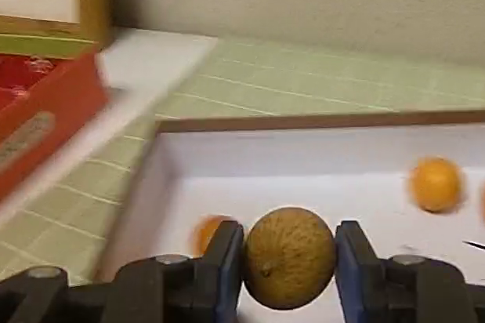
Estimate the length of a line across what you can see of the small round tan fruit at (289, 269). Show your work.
True size ≈ 2.6 cm
Opposite edges: (289, 207), (289, 309)
Apparent size = 309 - 207 = 102 px
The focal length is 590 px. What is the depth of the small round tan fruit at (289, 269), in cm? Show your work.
Depth = focal length × true size / apparent size = 590 × 2.6 / 102 = 15.0 cm
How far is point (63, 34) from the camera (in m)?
0.617
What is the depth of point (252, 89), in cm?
49.8
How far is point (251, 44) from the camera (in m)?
0.578
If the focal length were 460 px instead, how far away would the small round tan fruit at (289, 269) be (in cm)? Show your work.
Depth = focal length × true size / apparent size = 460 × 2.6 / 102 = 11.7 cm
